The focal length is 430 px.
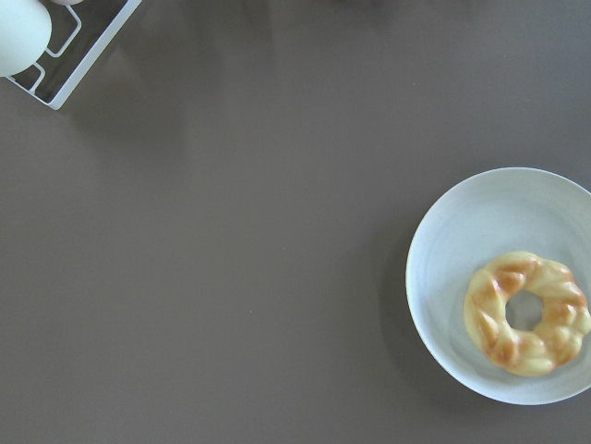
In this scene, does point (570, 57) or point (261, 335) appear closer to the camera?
point (261, 335)

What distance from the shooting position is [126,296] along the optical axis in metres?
0.395

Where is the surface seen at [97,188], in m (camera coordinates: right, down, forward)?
(-0.189, -0.035, 0.408)

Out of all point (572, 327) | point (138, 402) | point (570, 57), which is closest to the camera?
point (572, 327)

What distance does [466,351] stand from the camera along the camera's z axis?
37.3cm

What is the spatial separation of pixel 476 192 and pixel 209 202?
243 millimetres

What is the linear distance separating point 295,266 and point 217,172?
11.6cm

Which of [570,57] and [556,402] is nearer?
[556,402]

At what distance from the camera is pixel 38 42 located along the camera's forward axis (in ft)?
1.115

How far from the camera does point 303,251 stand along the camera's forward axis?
15.58 inches

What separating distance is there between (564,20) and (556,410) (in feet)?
1.199

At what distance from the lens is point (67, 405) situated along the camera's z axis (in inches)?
15.10

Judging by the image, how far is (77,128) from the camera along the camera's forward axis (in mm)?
417

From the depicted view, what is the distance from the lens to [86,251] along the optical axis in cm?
40.1

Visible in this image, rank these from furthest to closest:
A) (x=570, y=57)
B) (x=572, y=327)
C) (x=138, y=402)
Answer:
(x=570, y=57)
(x=138, y=402)
(x=572, y=327)

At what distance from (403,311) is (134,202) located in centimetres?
26.9

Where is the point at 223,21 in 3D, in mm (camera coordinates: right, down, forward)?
(-72, -201, 427)

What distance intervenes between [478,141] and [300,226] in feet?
0.611

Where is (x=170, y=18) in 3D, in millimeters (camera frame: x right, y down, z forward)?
(-125, -205, 429)

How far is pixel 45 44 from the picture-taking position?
0.346 metres

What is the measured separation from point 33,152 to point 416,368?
1.354 feet

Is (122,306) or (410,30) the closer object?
(122,306)

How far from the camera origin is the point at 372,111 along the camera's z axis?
0.411m
